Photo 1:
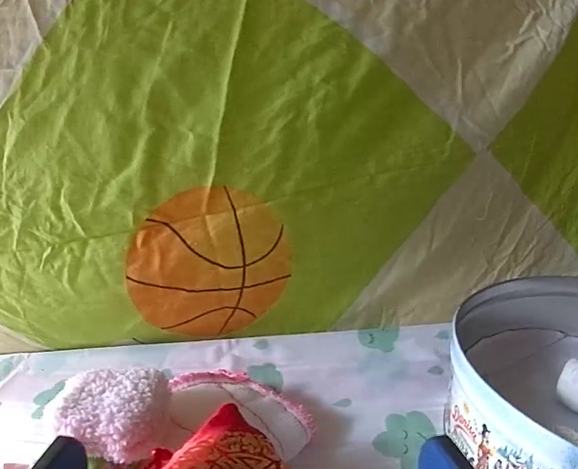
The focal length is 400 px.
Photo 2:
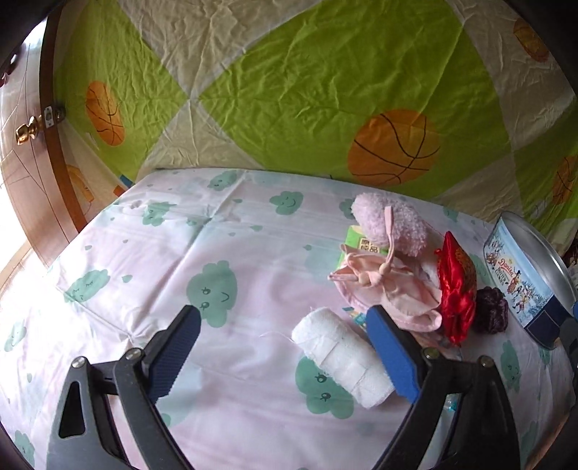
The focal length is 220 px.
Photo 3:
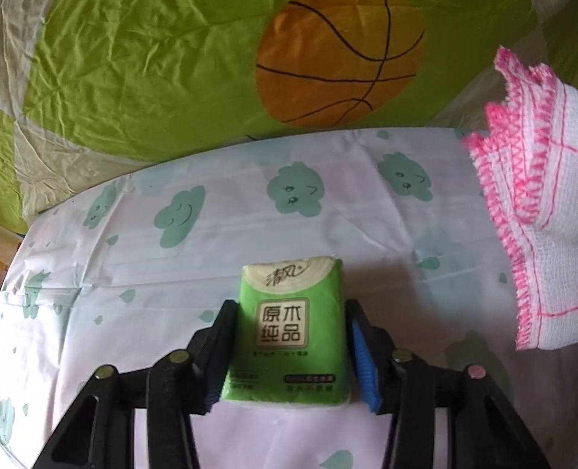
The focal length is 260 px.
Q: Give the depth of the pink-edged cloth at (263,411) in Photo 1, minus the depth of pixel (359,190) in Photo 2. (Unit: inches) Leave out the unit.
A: -4.2
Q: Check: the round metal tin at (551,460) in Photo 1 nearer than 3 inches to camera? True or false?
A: false
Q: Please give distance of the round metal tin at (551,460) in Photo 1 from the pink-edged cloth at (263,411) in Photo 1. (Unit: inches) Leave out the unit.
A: 6.9
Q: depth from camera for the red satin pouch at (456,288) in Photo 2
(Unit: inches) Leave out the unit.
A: 5.0
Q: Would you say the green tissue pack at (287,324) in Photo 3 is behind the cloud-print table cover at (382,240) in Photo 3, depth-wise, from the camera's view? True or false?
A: false
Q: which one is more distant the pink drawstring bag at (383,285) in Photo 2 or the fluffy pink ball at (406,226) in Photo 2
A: fluffy pink ball
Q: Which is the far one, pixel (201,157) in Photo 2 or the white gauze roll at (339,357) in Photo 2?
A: pixel (201,157) in Photo 2
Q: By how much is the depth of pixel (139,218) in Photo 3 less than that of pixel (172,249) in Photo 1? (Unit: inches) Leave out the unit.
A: 4.7
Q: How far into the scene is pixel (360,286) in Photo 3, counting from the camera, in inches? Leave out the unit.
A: 5.4
